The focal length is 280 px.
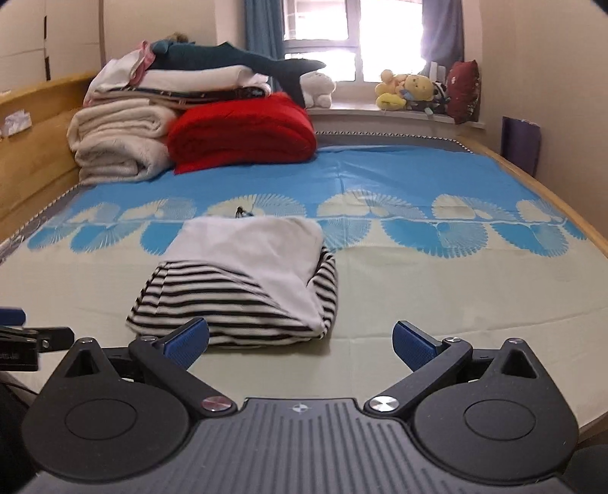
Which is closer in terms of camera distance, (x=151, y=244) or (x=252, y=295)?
(x=252, y=295)

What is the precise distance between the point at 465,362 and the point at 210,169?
1.118 metres

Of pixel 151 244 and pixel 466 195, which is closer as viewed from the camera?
pixel 151 244

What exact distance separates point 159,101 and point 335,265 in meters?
1.058

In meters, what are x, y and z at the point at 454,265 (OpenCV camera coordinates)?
(0.293, 0.019, 0.493)

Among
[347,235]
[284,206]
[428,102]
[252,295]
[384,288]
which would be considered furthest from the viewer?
[428,102]

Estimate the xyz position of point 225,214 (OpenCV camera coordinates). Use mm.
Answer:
(-200, -106, 714)

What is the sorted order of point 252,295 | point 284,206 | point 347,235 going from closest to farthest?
1. point 252,295
2. point 347,235
3. point 284,206

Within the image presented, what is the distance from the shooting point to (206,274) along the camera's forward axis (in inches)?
15.67

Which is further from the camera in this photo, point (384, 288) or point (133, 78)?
point (133, 78)

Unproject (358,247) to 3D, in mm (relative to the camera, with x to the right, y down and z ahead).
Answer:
(112, -16, 561)

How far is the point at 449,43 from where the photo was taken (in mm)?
1364

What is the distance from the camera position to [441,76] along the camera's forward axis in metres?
1.494

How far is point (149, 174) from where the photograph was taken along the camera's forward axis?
100.9 cm

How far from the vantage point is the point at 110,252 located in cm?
59.4

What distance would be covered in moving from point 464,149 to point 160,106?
57.53 inches

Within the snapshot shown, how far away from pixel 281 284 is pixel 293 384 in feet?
0.480

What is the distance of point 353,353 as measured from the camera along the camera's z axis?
0.360 metres

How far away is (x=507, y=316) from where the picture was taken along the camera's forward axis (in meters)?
0.374

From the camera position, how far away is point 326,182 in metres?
0.858

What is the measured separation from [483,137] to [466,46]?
0.659 m

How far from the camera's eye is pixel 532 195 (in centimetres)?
74.4

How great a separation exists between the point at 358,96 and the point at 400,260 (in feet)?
5.588
